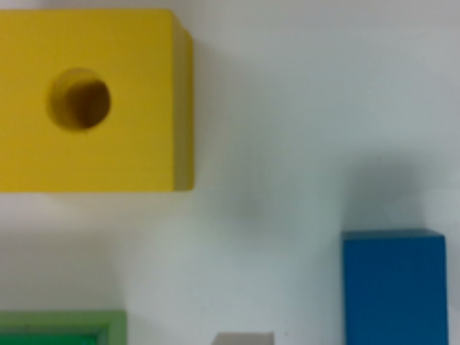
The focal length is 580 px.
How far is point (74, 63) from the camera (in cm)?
15.6
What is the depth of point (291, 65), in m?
0.187
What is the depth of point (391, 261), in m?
0.160
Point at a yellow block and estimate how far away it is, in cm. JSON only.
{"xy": [97, 82], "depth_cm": 17.1}
